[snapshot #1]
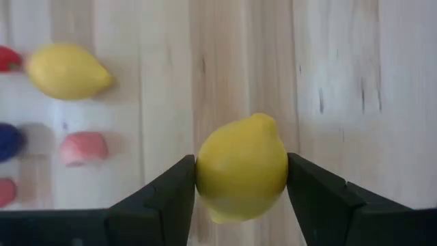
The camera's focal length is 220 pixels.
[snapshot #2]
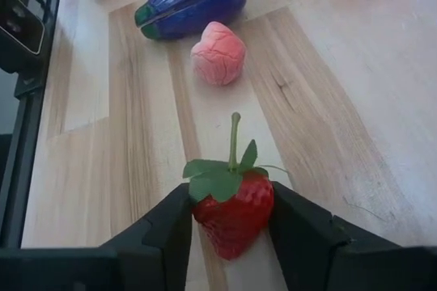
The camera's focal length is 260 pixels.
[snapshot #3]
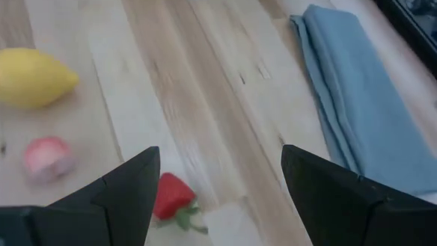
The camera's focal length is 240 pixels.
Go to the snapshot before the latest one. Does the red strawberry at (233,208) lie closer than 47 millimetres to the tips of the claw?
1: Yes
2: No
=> 1
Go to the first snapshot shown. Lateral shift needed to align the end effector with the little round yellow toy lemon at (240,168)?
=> left 2 millimetres
